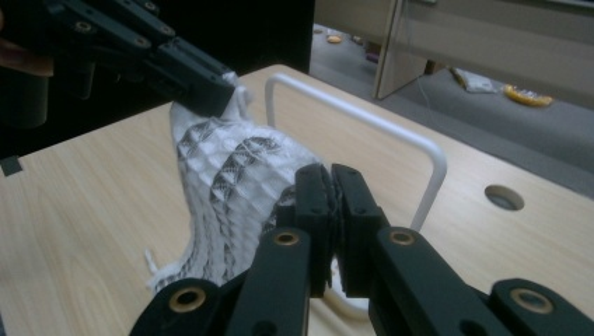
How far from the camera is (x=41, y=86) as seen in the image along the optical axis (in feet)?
0.591

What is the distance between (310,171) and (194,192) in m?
0.062

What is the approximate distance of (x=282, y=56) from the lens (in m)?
1.585

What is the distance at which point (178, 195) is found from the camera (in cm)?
40.6

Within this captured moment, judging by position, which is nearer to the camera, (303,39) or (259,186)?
(259,186)

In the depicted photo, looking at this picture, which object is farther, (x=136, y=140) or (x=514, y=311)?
(x=136, y=140)

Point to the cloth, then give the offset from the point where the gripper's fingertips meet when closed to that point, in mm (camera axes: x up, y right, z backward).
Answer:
(226,184), offset (0, -37, -10)

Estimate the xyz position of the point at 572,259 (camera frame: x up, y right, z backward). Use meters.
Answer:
(-0.104, 0.311, -0.342)

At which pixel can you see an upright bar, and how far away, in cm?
(392,129), 18.8 cm

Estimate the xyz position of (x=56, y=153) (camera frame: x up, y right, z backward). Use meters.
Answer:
(0.022, -0.368, -0.464)

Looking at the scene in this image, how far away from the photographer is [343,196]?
0.282 ft

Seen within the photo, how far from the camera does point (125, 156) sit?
0.464m

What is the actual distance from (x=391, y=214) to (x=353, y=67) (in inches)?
76.91

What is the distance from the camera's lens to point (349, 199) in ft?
0.270

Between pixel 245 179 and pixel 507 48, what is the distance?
5.176 ft

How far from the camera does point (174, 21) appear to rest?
1113 mm

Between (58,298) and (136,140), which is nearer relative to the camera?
(58,298)

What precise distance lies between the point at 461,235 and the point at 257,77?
50.5 centimetres

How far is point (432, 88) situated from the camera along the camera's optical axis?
197.2 cm
